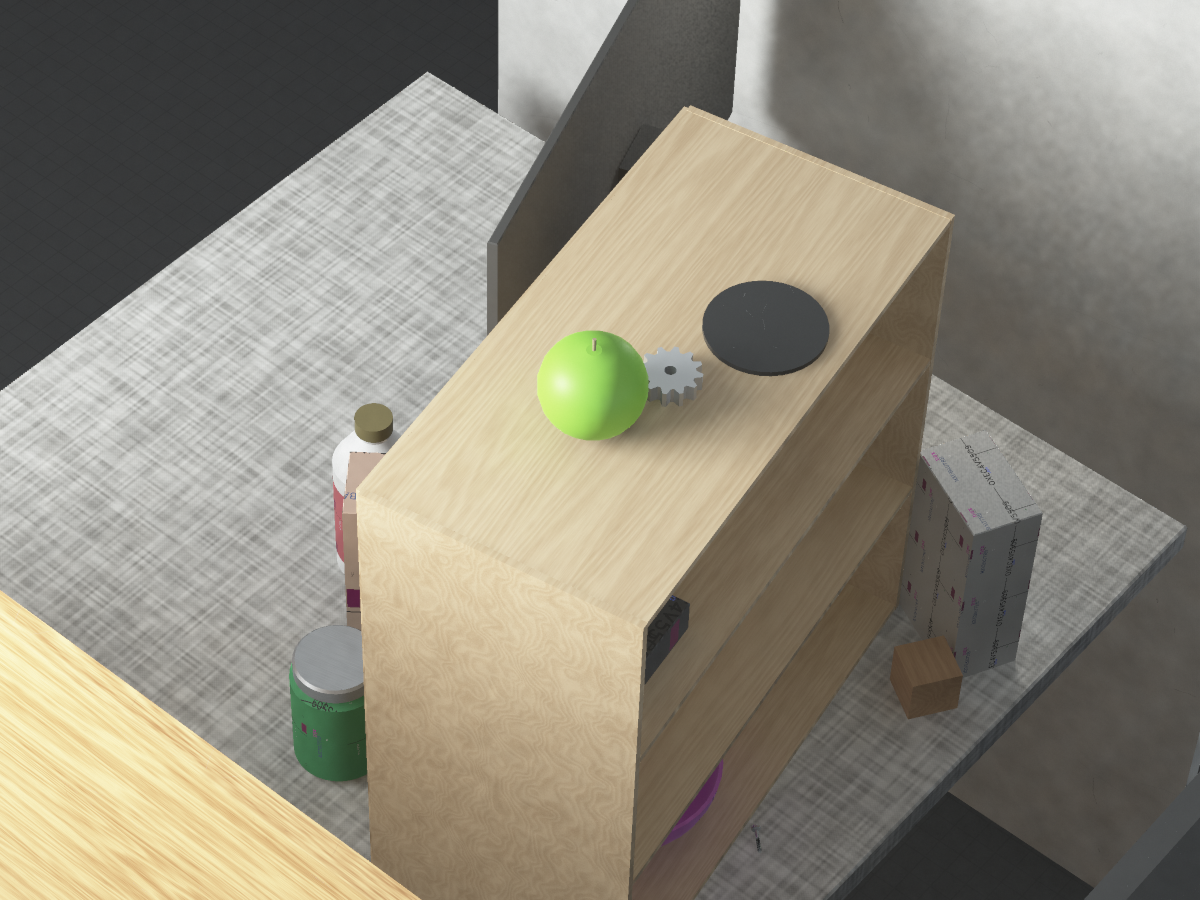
The estimated depth of the box seen at x=970, y=552 from the camera is 258 cm.
In this image, the depth of the spot at x=384, y=662 is roughly 235 cm.
Seen from the camera, the coaster seen at x=765, y=328 lies at a depth of 234 cm.
Measured point to point, the gear seen at x=672, y=376 and the coaster seen at x=765, y=328 are 9 cm apart.
The image puts the gear seen at x=672, y=376 at a depth of 229 cm.
The spot at x=474, y=309 appears at a camera distance of 296 cm.
With the spot at x=736, y=646 set to zero depth, the spot at x=710, y=103 sits at 40 cm.
Taking depth into account, the spot at x=736, y=646 and the jar seen at x=329, y=703 are 31 cm apart.
